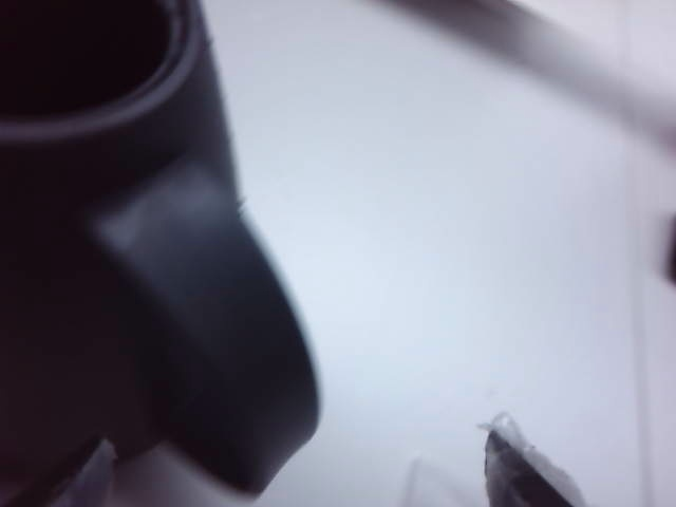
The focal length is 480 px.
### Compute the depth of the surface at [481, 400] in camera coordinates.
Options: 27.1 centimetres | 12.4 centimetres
27.1 centimetres

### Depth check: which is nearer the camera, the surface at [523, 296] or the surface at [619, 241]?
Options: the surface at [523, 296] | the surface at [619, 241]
the surface at [523, 296]

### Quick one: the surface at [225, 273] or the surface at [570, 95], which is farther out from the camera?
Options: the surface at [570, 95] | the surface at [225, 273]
the surface at [570, 95]

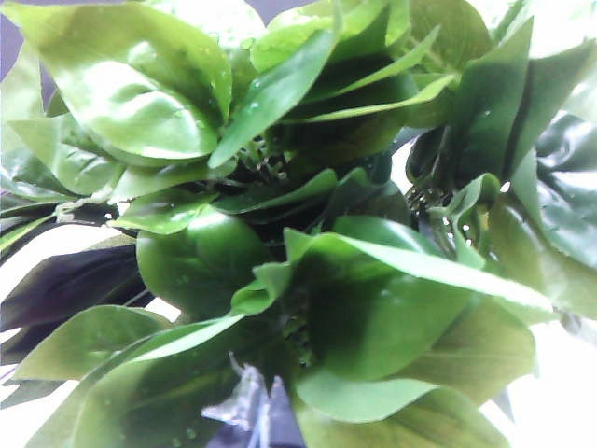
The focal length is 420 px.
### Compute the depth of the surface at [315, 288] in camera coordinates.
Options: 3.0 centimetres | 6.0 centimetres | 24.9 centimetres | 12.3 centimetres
12.3 centimetres

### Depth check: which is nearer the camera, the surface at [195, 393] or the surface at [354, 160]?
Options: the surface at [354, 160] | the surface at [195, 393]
the surface at [195, 393]

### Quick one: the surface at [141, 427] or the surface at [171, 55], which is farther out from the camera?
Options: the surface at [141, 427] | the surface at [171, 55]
the surface at [171, 55]

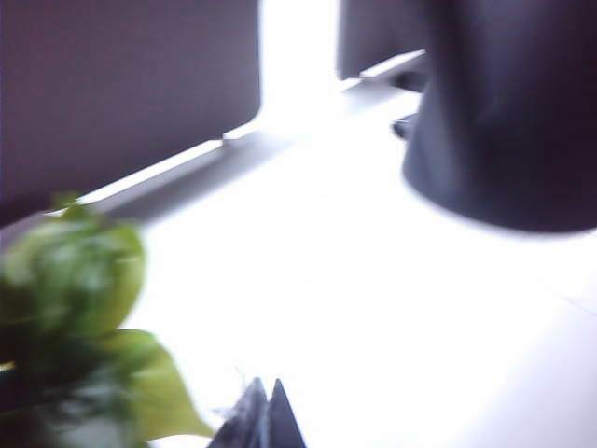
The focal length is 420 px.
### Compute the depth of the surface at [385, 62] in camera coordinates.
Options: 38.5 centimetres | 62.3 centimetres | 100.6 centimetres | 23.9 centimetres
100.6 centimetres

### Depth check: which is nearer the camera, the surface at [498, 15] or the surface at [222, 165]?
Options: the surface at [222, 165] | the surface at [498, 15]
the surface at [498, 15]

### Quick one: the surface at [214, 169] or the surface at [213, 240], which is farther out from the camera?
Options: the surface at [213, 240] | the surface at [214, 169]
the surface at [214, 169]

